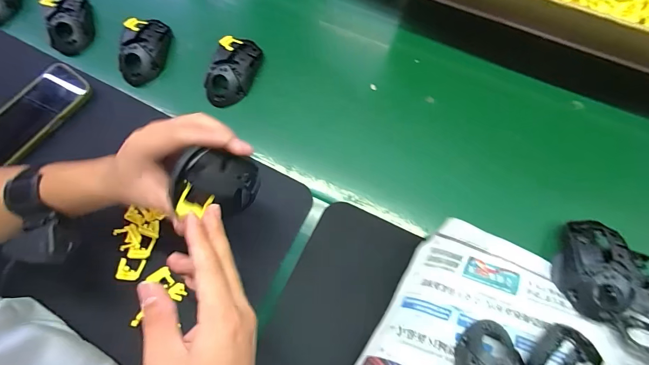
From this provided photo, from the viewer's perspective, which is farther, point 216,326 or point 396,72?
point 396,72

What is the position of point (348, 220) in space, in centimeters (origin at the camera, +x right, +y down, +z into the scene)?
(3.1, 4.8, 41.3)

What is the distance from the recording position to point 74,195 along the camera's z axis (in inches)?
12.31

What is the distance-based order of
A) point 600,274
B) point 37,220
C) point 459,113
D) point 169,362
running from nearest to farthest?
point 169,362
point 37,220
point 600,274
point 459,113

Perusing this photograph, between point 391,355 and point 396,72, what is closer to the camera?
point 391,355

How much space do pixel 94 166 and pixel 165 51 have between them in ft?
0.853

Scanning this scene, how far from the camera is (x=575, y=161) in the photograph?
0.466 meters

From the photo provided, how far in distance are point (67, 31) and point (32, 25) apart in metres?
0.096

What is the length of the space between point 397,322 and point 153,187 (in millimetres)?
287

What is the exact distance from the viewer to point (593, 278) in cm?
35.4

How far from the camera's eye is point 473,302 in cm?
37.8

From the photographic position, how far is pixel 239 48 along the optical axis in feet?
1.619

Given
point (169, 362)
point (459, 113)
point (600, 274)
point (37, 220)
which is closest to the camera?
point (169, 362)

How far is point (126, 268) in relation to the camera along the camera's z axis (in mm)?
393

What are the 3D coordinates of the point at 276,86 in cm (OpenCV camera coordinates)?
(-7.6, -15.1, 51.2)

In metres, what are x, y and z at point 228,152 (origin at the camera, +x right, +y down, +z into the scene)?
(-0.082, -0.026, 0.276)

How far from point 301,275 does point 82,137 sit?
1.229 ft

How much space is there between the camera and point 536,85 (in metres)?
0.486

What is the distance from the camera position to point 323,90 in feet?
1.660

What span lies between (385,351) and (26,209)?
0.396m

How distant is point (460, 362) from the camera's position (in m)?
0.361

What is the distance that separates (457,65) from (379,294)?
35.8cm

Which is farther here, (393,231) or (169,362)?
(393,231)
